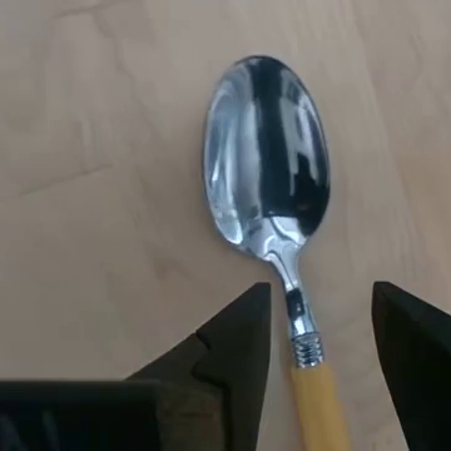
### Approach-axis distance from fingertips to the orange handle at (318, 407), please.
0.010m.

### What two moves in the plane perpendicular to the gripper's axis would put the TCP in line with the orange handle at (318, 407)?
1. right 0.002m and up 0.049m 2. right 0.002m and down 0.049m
2

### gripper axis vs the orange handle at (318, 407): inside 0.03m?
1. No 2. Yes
1

